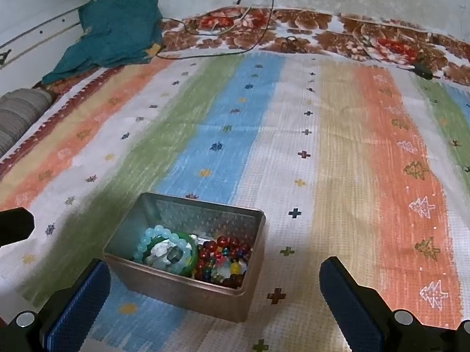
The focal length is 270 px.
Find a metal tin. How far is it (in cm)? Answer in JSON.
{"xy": [193, 217], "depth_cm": 30.3}
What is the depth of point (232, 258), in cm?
29.8
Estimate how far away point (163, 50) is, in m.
0.89
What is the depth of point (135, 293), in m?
0.28
